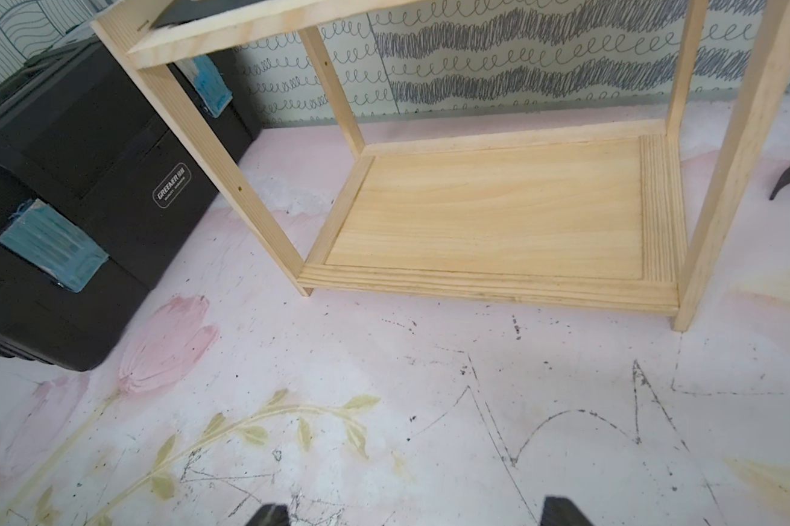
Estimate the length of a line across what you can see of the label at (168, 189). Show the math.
Physical size ≈ 5.5 cm
Endpoints: (156, 203), (187, 167)
Apparent size = √((187 - 156)² + (203 - 167)²) = 48 px
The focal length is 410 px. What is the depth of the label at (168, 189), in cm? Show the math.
Depth = focal length × physical size / apparent size = 410 × 5.5 / 48 = 47.0 cm
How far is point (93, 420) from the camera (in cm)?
37.2
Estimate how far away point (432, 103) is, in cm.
51.9
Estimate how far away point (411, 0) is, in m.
0.155
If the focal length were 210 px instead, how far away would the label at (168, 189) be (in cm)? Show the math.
Depth = focal length × physical size / apparent size = 210 × 5.5 / 48 = 24.1 cm
